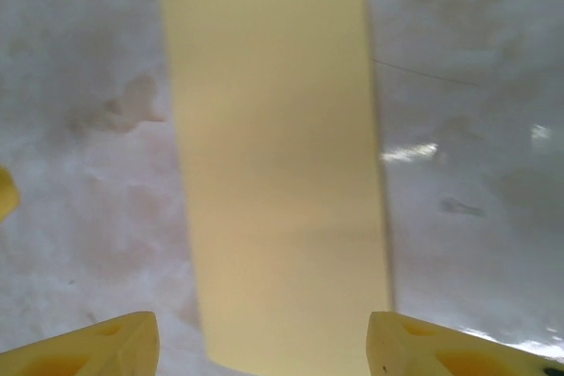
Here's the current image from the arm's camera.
Compute the left/right, up/down and forward/back components of the move to the partly yellow paper sheet at (x=266, y=33), in the hand frame.
right by 0.1 inches, then up by 2.5 inches, then forward by 4.0 inches
